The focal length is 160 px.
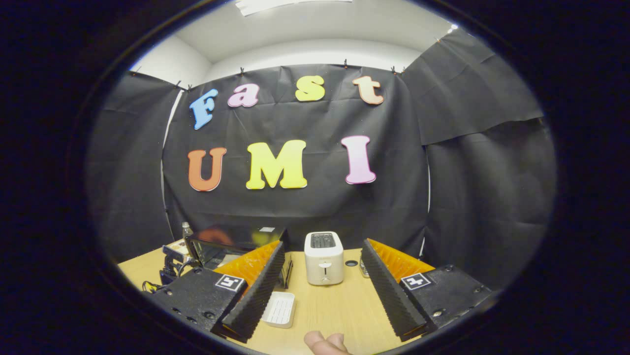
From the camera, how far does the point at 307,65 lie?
0.887 m

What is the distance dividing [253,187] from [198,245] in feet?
1.723

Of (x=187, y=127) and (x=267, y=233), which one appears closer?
(x=267, y=233)

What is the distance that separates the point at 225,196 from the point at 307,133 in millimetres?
654

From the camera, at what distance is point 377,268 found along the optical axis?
0.093 meters

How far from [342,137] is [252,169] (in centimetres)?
57.1

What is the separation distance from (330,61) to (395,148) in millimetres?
913

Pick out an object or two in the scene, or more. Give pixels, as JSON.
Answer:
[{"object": "oven", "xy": [232, 242]}]

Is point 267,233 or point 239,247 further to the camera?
point 267,233

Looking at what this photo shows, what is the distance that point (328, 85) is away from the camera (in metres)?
0.890

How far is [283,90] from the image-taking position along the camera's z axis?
35.14 inches

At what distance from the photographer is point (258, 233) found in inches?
21.35

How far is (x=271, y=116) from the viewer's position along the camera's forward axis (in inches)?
35.16

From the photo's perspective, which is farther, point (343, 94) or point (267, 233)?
point (343, 94)

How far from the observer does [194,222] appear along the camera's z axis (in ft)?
2.447

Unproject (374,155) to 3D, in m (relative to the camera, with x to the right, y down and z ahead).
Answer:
(0.334, -0.169, 0.855)

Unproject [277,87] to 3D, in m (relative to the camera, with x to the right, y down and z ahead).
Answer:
(-0.265, -0.737, 0.891)

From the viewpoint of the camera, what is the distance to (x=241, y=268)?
84 millimetres
